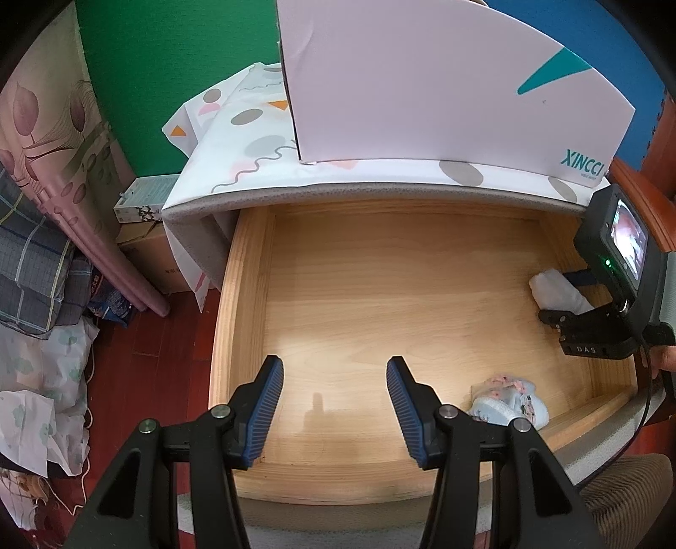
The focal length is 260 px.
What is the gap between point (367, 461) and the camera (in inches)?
7.44

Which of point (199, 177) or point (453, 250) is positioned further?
point (453, 250)

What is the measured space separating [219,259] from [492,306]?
28.4cm

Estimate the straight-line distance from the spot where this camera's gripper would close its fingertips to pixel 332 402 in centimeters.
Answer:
10.7

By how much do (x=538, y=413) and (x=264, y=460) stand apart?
0.794 feet

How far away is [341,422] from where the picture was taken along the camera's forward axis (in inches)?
8.17

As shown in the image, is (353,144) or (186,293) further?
(186,293)

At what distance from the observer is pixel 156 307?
549 mm

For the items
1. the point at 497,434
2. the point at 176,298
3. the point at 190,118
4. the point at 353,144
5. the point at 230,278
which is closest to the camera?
the point at 497,434

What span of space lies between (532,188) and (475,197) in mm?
58

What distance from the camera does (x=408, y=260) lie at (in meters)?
0.281

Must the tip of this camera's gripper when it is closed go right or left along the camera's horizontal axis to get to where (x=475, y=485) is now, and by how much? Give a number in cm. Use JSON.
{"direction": "right", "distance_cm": 3.5}

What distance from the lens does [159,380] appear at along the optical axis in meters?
0.538

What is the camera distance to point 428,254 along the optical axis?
11.17 inches

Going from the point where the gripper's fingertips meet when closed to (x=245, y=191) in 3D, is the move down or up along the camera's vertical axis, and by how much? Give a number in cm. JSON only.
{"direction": "up", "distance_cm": 9.5}

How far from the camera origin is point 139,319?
0.618 m

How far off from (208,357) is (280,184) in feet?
1.817

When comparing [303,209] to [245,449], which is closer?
[245,449]

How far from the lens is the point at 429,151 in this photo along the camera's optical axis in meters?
0.146

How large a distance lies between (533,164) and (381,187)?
0.444 ft

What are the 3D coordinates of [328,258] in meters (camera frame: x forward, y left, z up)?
(0.286, 0.006, 0.036)

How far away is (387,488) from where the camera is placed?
0.121 m

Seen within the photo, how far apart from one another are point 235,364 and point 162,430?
0.353ft

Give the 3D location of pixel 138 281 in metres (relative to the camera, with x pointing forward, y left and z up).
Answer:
(0.462, 0.440, 0.021)

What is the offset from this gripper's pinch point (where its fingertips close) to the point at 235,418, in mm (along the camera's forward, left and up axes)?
(-57, 32, -7)

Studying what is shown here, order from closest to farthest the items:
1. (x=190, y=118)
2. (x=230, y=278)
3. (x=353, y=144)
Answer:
(x=353, y=144)
(x=230, y=278)
(x=190, y=118)

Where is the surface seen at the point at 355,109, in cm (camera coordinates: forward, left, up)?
(12.0, -1.2, 10.2)
